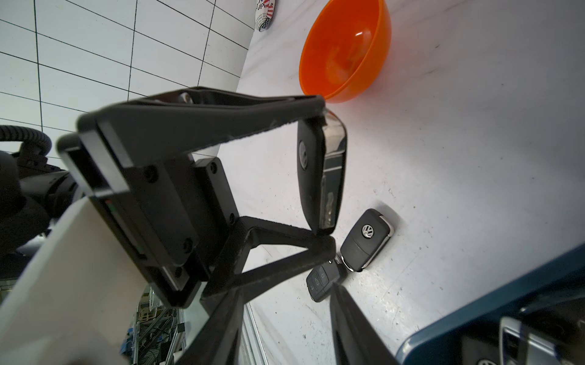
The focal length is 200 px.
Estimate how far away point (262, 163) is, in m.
0.435
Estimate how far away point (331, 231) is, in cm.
11.8
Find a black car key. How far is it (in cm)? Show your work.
Position in the image: (372, 231)
Edges: (345, 265), (383, 216)
Size in the image = sqrt((383 - 345)**2 + (265 - 216)**2) = 62 px
True size ~ 6.7 cm
Distance = focal length * true size / size in the image = 200 * 6.7 / 62 = 21.6 cm
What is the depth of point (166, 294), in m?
0.112
